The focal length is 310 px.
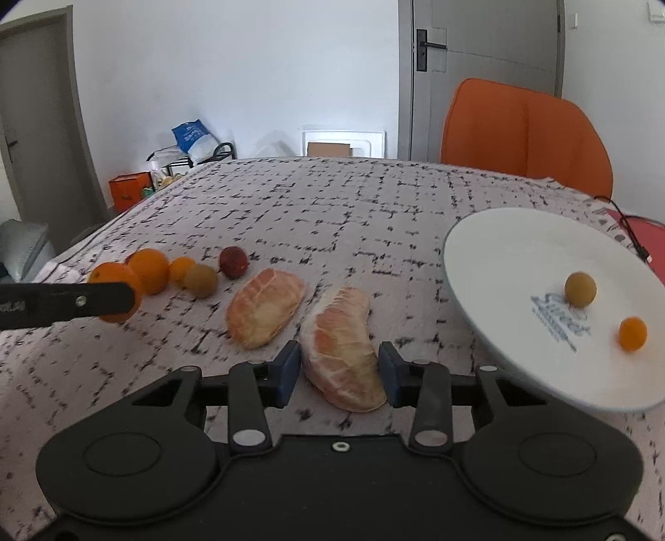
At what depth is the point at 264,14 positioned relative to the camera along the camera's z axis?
123.4cm

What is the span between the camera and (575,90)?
98.2 centimetres

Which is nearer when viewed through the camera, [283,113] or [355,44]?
[355,44]

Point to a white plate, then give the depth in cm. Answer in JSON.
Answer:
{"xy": [520, 258], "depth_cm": 22.5}

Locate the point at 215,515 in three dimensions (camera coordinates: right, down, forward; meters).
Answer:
(-0.020, 0.038, 0.035)

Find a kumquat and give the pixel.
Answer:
[633, 333]

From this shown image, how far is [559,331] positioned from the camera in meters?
0.173

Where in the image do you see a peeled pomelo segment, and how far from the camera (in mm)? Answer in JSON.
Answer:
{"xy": [343, 354], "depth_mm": 128}

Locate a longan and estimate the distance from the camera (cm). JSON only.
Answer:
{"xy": [580, 289], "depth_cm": 17.9}

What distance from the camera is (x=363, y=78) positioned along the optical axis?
54.92 inches

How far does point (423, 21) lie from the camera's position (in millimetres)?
1123

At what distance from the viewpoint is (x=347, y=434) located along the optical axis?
0.135m

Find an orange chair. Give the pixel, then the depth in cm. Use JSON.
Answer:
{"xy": [528, 129], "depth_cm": 60.2}

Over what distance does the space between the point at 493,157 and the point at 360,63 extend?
114.4cm

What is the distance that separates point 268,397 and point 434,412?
5.1 centimetres

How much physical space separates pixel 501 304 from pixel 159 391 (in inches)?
8.10

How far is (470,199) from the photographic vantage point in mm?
339

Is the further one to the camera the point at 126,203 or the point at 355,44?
the point at 126,203

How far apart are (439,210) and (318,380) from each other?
24.3 cm

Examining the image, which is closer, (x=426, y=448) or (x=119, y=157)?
(x=426, y=448)

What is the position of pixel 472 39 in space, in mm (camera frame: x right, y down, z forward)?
(661, -1182, 1120)

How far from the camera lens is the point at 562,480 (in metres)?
0.035
